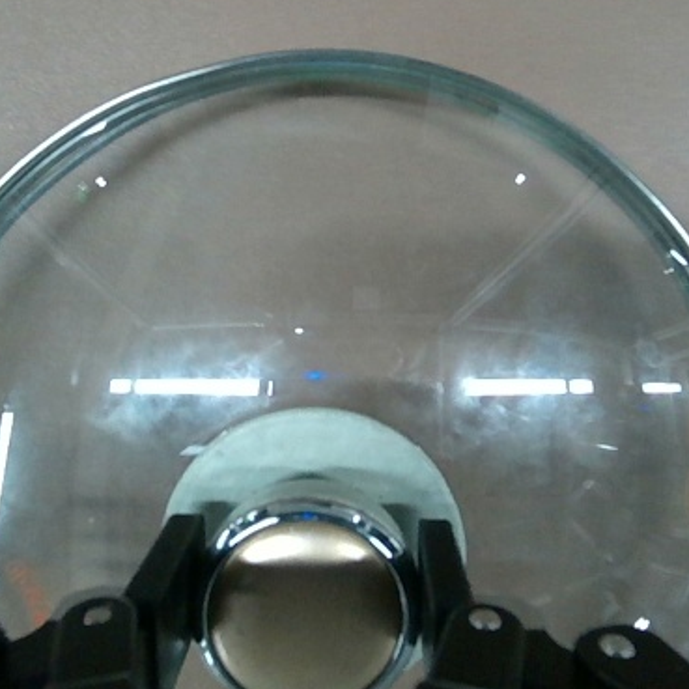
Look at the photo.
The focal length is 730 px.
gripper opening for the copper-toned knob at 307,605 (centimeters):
3.6
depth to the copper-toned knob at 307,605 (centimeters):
13.0
